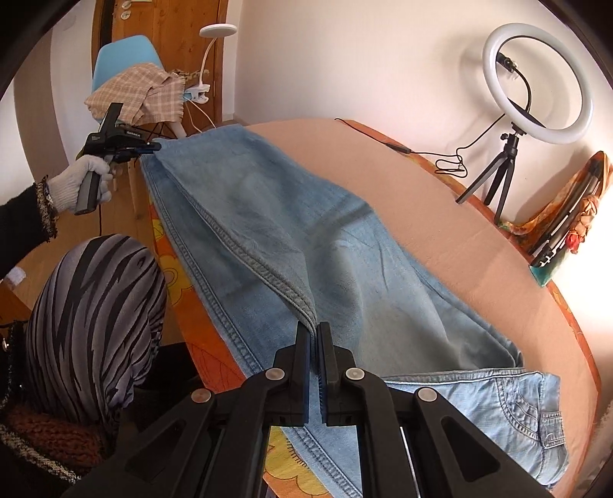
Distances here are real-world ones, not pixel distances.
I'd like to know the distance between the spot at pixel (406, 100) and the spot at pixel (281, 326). 658mm
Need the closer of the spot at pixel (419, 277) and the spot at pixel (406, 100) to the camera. the spot at pixel (419, 277)
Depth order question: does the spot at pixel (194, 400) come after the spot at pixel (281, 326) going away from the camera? no
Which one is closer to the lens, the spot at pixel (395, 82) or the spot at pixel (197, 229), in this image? the spot at pixel (197, 229)
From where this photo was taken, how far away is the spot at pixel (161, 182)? 316mm
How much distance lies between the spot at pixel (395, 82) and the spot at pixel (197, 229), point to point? 649mm
